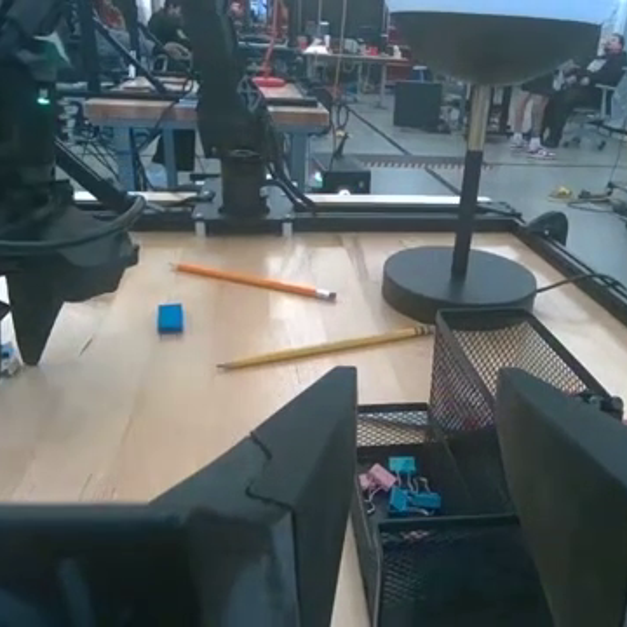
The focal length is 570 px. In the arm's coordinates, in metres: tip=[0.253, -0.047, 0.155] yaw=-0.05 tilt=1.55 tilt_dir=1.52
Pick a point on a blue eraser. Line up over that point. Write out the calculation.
Blue eraser: pixel (171, 317)
Going straight down, the gripper lands: below the picture
Gap right in the picture ≈ -0.169 m
Gap up in the picture ≈ 0.352 m
Picture right, in the arm's axes = (cos(yaw), sin(yaw)) = (cos(-0.05), sin(-0.05)) = (0.999, -0.050)
Picture up, in the arm's axes = (-sin(yaw), cos(yaw)) = (0.050, 0.999)
Move = gap right × picture right + gap up × picture up = -0.169 × (0.999, -0.050) + 0.352 × (0.050, 0.999) = (-0.151, 0.360) m
Goal = tip + move = (0.253, -0.047) + (-0.151, 0.360) = (0.102, 0.313) m
Length of the move = √((-0.151)² + 0.360²) = 0.390 m
Lined up before the move (within 0.02 m)? 0.390 ≥ 0.02, so no
